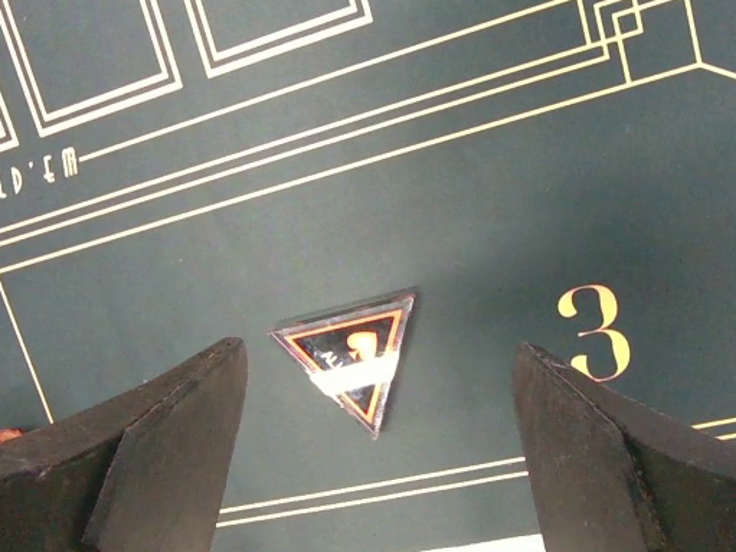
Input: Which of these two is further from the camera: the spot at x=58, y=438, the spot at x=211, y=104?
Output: The spot at x=211, y=104.
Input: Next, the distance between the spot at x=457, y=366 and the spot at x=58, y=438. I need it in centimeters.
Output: Roughly 19.7 cm.
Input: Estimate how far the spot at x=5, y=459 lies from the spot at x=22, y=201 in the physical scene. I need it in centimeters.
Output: Roughly 25.8 cm.
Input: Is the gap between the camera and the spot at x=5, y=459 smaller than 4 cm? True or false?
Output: False.
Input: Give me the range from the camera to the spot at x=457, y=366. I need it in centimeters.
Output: Roughly 25.8 cm.
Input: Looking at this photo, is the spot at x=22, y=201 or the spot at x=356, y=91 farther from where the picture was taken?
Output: The spot at x=22, y=201.
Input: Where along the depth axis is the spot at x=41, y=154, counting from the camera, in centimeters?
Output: Roughly 28.0 cm.
